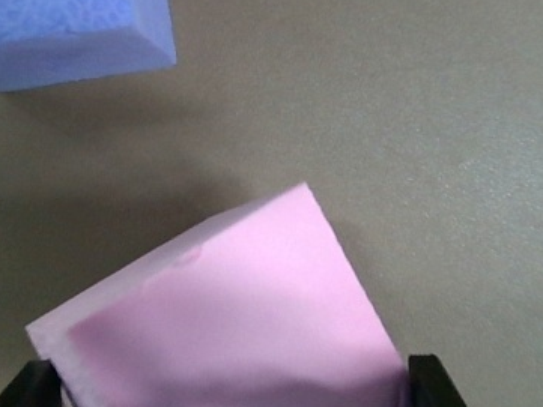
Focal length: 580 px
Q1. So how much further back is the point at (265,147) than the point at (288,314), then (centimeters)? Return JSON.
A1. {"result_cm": 4.9}

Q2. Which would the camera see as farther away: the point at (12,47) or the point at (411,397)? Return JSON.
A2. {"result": "point at (411,397)"}

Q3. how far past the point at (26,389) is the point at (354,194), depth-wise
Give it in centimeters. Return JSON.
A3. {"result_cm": 5.1}

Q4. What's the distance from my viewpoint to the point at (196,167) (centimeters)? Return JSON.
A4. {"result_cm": 18.5}

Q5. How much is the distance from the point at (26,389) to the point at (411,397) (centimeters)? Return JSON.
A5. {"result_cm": 9.0}

